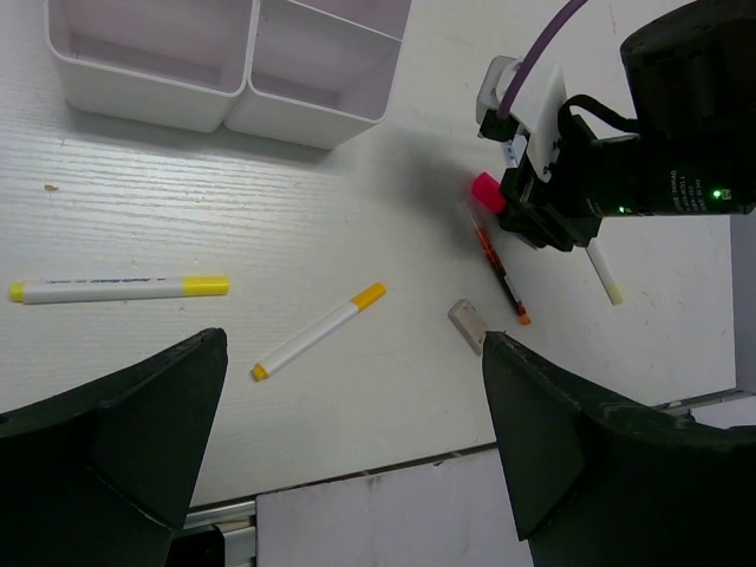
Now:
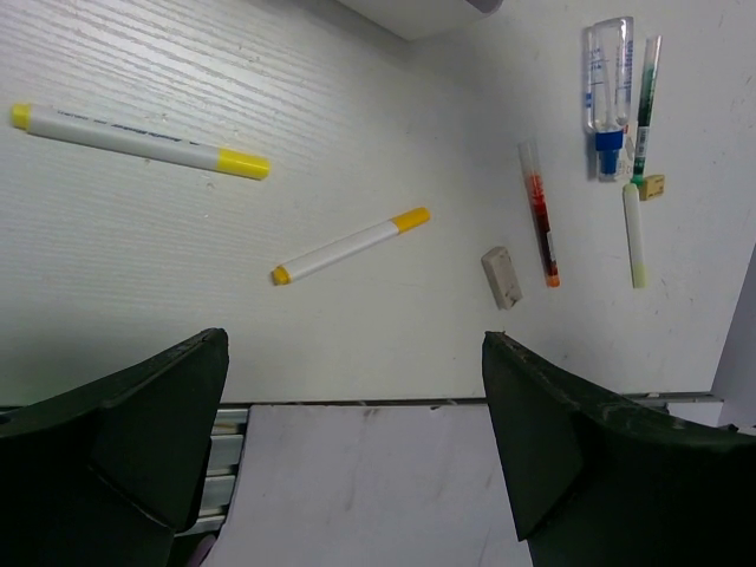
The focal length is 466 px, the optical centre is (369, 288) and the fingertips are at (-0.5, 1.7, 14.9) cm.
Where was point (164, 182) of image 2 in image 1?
[143, 316]
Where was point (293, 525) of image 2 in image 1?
out of view
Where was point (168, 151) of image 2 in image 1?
[141, 290]
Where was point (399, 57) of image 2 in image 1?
[324, 165]
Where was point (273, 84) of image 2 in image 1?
[220, 214]
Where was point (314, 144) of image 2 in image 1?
[266, 254]
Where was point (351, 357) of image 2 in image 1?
[343, 432]
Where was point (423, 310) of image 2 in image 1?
[403, 373]
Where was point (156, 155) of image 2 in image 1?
[131, 296]
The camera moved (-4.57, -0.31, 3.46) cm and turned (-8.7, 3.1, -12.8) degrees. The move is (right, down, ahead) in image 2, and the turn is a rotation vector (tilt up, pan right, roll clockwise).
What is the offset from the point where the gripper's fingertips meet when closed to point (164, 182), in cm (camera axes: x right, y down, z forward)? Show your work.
In image 1: (143, 316)
Lens distortion: small
Corrected for the turn = (143, 316) rotated by (8.7, -3.1, 12.8) degrees = (116, 190)
Disparity in x = 116 - 164 = -48 px
Pixels from centre = 116 - 369 = -253 px
Depth = (focal length * move right - pixels from centre * move ahead) / disparity = (466 * (-4.57) - (-253) * 3.46) / (-48) = (-2129.62 - (-875.38)) / (-48) = -1254.24 / (-48) = 26.1 cm
Right of the camera = (x - centre x) * depth / focal length = (164 - 369) * 26.1 / 466 = -11.5 cm
Down from the camera = (y - centre y) * depth / focal length = (182 - 288) * 26.1 / 466 = -5.9 cm
Offset = (right, down, depth) - fingertips = (-11.5, -5.9, 26.1) - (-0.5, 1.7, 14.9) = (-11.0, -7.6, 11.2) cm
If I closed now, would that point be between the fingertips? no
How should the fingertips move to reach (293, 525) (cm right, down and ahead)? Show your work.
In image 1: out of view, so can't triangulate
Depth ≈ 34.3 cm
Right of the camera ≈ -5.6 cm
Down from the camera ≈ 17.6 cm
Offset = (right, down, depth) - fingertips = (-5.6, 17.6, 34.3) - (-0.5, 1.7, 14.9) = (-5.1, 15.9, 19.4) cm
If I closed now, would that point be between the fingertips? no
